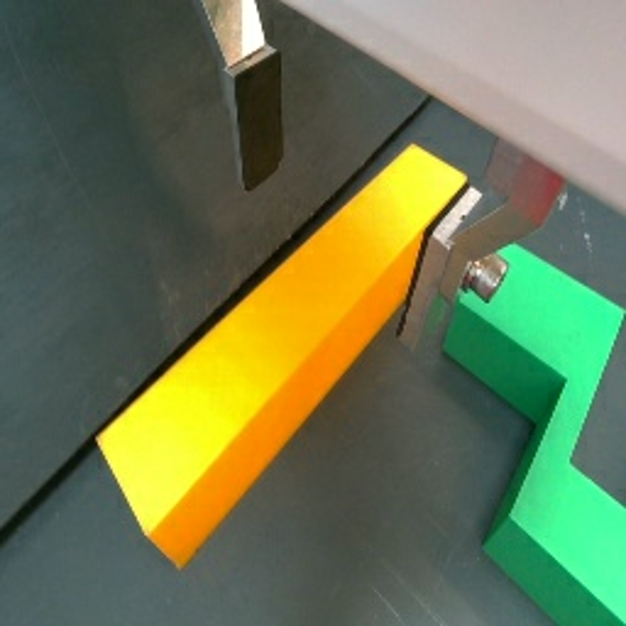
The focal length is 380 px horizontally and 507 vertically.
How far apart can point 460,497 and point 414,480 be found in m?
0.020

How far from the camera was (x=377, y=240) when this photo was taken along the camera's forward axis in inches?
7.39

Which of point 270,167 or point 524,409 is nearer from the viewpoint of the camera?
point 270,167

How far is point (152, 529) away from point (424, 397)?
0.415 feet

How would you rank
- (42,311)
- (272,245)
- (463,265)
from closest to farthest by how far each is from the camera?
(463,265) → (42,311) → (272,245)

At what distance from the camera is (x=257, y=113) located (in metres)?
0.138

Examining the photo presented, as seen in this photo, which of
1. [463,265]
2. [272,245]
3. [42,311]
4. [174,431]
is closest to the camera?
[463,265]

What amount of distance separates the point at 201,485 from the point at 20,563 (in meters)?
0.087

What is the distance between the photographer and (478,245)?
0.103 meters

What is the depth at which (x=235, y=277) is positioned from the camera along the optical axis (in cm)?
21.3

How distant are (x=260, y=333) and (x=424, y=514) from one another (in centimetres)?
8.9

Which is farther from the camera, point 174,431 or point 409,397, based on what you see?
point 409,397

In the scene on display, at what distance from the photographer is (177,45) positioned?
19.7cm

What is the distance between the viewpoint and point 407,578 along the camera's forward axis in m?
0.148

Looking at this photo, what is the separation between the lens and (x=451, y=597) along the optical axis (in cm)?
14.5

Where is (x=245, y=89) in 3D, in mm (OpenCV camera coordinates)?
(-20, -57, 129)

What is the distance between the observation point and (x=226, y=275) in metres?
0.210

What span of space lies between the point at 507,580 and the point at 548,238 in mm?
163

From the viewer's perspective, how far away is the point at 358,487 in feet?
0.546

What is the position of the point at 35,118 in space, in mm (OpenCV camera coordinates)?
(-116, -64, 163)

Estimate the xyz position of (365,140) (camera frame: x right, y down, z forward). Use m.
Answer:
(0.042, -0.092, 0.269)

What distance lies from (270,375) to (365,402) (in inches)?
2.24

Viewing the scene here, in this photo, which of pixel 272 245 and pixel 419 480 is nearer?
pixel 419 480
